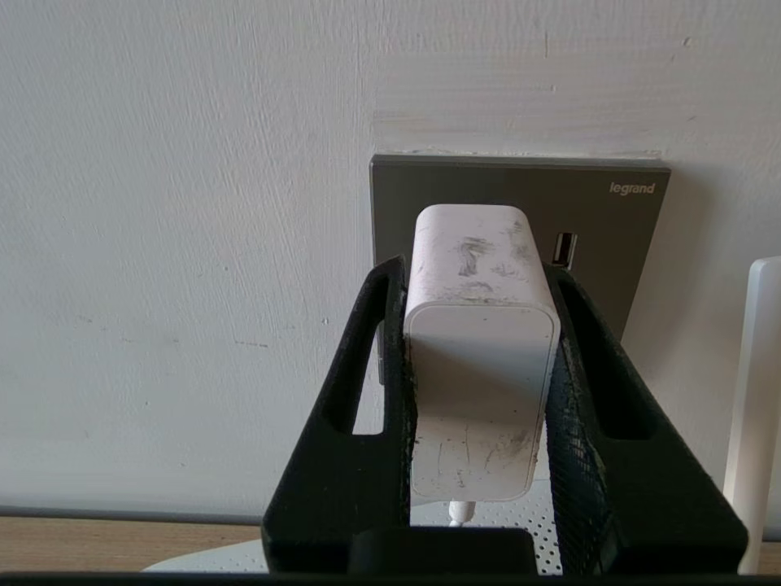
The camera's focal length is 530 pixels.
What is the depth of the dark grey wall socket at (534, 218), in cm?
16.7
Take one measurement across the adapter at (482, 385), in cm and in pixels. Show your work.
Actual size: about 6.9 cm
Edges: (482, 204), (482, 501)
Size in the image = 501 - 204 = 297 px
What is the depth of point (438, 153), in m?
0.161
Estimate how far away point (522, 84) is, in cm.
14.9
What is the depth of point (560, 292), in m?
0.111
